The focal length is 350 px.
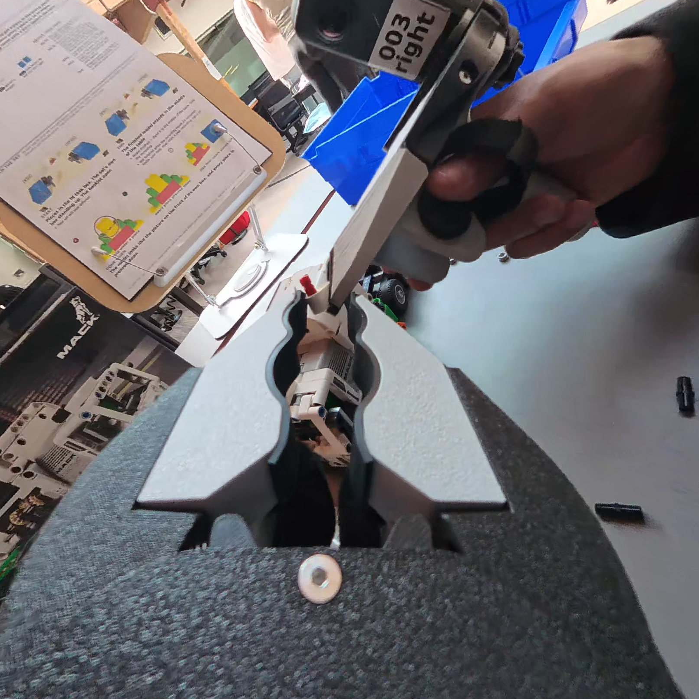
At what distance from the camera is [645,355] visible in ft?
0.64

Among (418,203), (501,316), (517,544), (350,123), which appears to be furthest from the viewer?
(350,123)

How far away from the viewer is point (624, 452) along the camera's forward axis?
0.574 ft

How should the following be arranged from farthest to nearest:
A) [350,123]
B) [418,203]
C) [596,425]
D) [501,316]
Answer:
[350,123] → [501,316] → [596,425] → [418,203]

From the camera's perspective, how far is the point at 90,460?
1.159 ft

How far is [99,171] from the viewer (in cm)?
42.8

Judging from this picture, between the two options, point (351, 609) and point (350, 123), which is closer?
point (351, 609)

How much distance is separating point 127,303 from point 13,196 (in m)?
0.19

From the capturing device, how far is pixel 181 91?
0.46m

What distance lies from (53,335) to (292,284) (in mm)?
265

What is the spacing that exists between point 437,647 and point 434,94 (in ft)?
0.52

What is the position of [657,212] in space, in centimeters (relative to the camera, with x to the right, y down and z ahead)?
(17.0, -7.7, 20.6)

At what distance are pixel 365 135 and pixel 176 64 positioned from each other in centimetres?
30.7

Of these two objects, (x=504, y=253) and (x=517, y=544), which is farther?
(x=504, y=253)

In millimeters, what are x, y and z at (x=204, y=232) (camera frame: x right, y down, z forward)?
(-190, -152, 431)

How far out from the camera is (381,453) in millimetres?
74

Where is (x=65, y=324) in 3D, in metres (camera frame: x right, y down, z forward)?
(-0.292, -0.026, 0.336)

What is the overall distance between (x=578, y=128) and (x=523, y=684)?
0.671ft

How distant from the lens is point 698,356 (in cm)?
18.1

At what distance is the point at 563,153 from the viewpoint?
0.563 ft

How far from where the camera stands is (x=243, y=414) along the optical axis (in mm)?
80

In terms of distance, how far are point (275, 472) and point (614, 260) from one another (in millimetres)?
259
